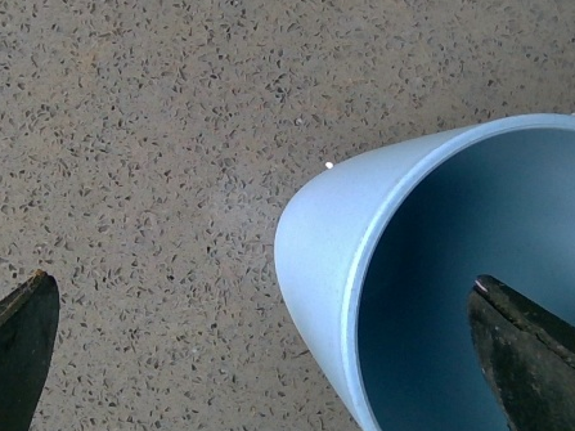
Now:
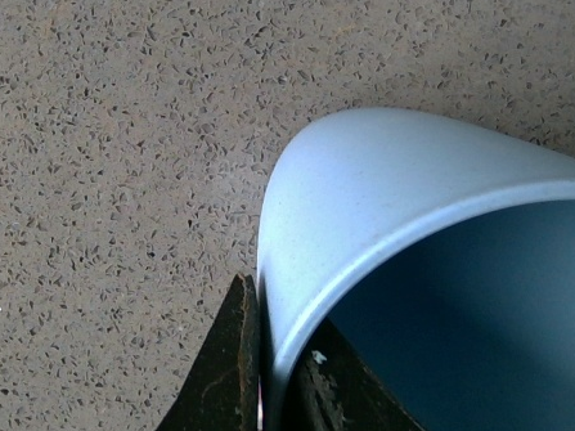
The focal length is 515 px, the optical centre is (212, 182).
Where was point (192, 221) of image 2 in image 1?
[210, 248]
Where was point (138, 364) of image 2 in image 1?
[151, 385]
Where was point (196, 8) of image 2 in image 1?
[224, 54]
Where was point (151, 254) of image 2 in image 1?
[170, 277]
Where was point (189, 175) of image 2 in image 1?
[210, 204]
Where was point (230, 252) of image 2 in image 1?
[244, 279]
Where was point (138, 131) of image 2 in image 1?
[165, 162]
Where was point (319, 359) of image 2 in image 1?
on the gripper
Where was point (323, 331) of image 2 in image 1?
on the gripper
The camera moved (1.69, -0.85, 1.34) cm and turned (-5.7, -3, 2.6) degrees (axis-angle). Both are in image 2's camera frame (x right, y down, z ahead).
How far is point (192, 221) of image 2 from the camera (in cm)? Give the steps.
In image 1: (210, 248)
Lens distortion: small
With the camera's turn undone = (210, 248) rotated by (5.7, 3, -2.6) degrees = (239, 196)
Shift in x = 239 - 192 = 47 px
Pixels from centre = 239 - 212 = 27 px
Depth = (focal length × move right - pixels from centre × move ahead) / shift = (515 × 1.69 - 27 × 1.34) / 47 = (870.35 - 36.18) / 47 = 834.17 / 47 = 17.7 cm
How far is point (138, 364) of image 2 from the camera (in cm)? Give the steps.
In image 1: (151, 385)
Lens distortion: small
With the camera's turn undone = (151, 385) rotated by (5.7, 3, -2.6) degrees = (188, 329)
Shift in x = 188 - 138 = 50 px
Pixels from centre = 188 - 212 = -24 px
Depth = (focal length × move right - pixels from centre × move ahead) / shift = (515 × 1.69 - (-24) × 1.34) / 50 = (870.35 - (-32.16)) / 50 = 902.51 / 50 = 18.1 cm
